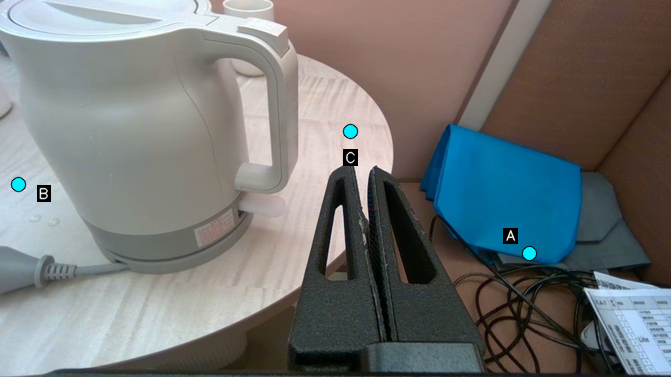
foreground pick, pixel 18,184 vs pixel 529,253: Pixel 18,184.
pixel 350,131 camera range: 46 cm.
